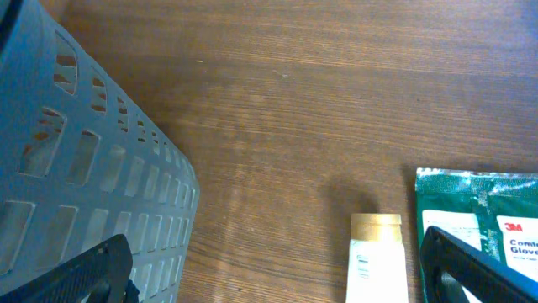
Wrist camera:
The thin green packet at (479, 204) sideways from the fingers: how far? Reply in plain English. Roughly 21.7 cm to the right for the thin green packet at (479, 204).
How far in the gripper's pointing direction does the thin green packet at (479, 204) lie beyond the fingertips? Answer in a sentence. I'd say 15.7 cm.
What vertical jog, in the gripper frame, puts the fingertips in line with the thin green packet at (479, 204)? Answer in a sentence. The gripper's vertical error to the thin green packet at (479, 204), expressed in its own frame, is 10.0 cm down.
